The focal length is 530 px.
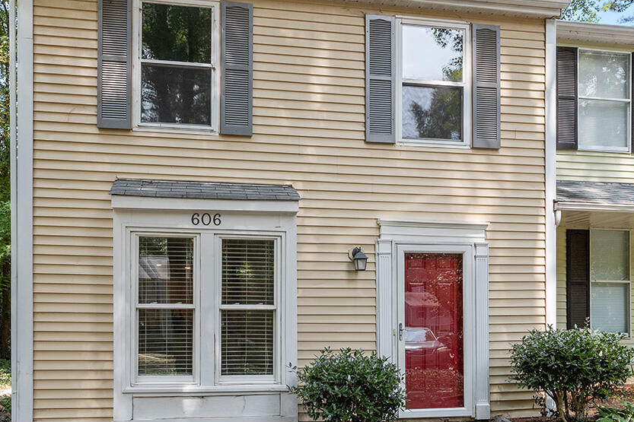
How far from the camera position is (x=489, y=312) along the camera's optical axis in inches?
247

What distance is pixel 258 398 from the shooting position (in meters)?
5.43

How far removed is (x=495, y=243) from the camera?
6.37m

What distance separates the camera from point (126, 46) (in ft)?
18.0

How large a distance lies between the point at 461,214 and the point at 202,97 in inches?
128

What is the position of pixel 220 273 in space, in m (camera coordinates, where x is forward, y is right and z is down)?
(5.44, -1.01, 0.65)

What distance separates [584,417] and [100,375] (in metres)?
5.10

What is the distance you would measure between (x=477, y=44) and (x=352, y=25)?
1525mm

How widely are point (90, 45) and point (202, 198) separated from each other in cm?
204

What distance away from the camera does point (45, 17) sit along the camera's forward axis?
535 cm

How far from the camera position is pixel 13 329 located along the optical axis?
5091mm

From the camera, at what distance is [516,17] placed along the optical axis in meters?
6.51

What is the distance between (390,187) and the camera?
6.12 metres

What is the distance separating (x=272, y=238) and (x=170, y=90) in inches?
77.0

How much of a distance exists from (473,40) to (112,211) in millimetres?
4535

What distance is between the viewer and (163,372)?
5281 mm

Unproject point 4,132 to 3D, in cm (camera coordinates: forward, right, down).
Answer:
(1189, -722, -181)

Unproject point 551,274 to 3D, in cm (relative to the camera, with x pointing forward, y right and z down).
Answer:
(648, 279, 76)
